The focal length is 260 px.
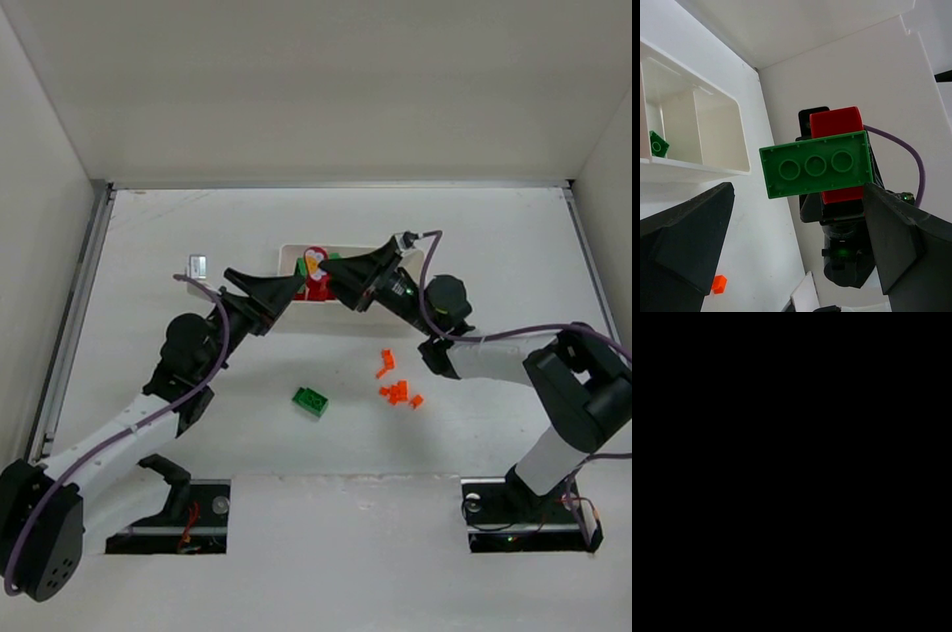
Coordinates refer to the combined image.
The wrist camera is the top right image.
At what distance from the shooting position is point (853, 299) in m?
0.776

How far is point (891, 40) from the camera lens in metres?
0.803

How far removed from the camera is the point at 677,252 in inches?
3.46

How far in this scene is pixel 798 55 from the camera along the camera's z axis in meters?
0.893

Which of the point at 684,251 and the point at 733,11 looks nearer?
the point at 684,251

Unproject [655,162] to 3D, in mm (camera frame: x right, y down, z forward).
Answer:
(-136, 6, 252)

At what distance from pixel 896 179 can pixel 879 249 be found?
70.4 cm

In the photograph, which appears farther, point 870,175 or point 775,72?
point 775,72

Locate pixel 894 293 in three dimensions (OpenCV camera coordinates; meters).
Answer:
(0.038, 0.053, 0.094)

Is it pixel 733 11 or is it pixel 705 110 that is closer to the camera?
pixel 705 110

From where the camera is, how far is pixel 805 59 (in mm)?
884

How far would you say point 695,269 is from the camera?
3.97 inches

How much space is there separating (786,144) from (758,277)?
0.471 meters

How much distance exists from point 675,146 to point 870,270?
1.082 feet

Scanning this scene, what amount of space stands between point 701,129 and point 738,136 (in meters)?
0.073

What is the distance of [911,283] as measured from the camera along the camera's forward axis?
78 mm

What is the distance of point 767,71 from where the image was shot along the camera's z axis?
92.4 centimetres
